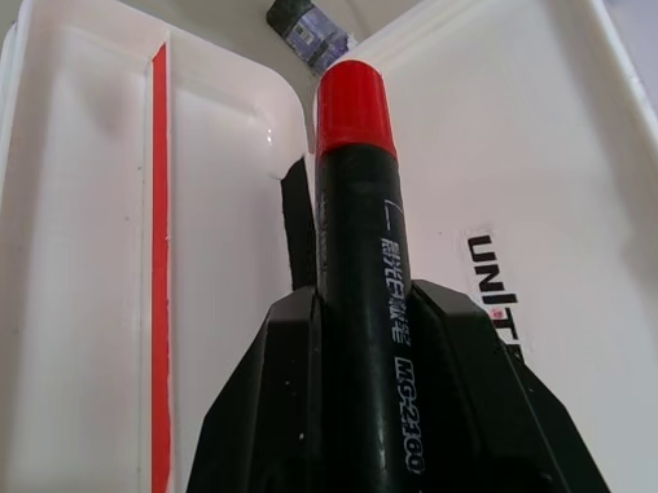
Find the distance between the red marker @ <360, 284> and the camera.
From the look of it, the red marker @ <360, 284> is 8.3 cm from the camera.

From where this photo was taken, how far away is the surface at <356, 65>?
The camera sees the surface at <356, 65> at a depth of 12.6 cm.

Which one is closer up, the surface at <5, 64> or the surface at <61, 356>?
Weighing the surface at <5, 64> against the surface at <61, 356> for camera distance, the nearer is the surface at <61, 356>.

in the picture how much farther away the surface at <86, 100> is than the surface at <359, 471>
Compared with the surface at <359, 471>, the surface at <86, 100> is farther from the lens by 8.9 cm.

how far away is the surface at <42, 67> from the camera in this shot
In this image, the depth of the surface at <42, 67> is roughly 15.2 cm.

